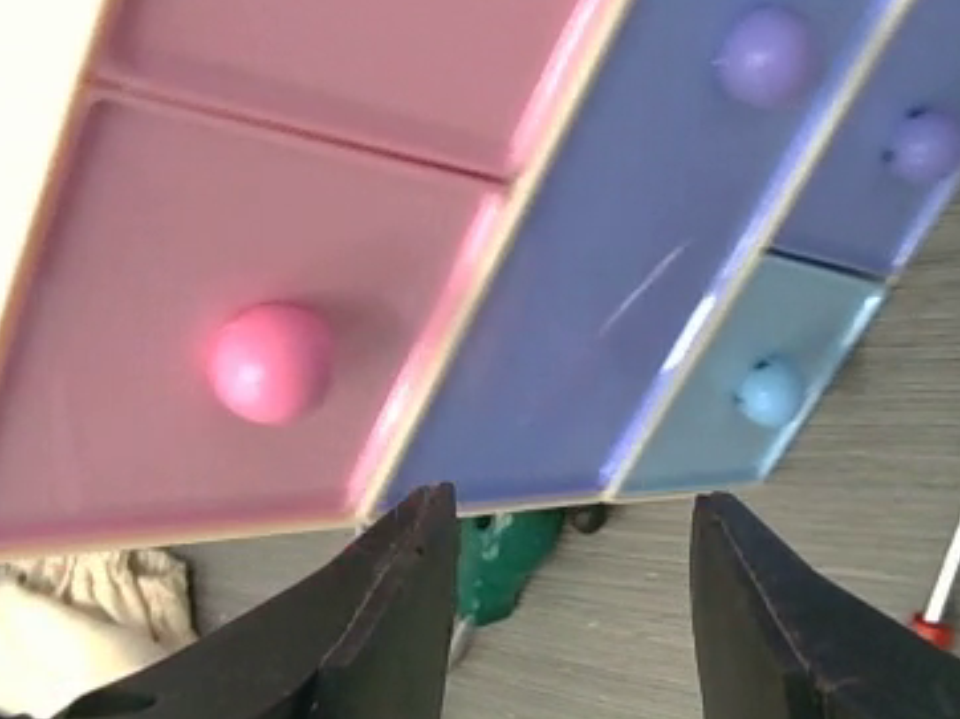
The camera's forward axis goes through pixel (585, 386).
**Question:** What would the camera-frame (x right, y down, z forward) coordinates of the pink knob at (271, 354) be, in mm, if you shifted the origin to the gripper's fingertips?
**Answer:** (-45, -23, 9)

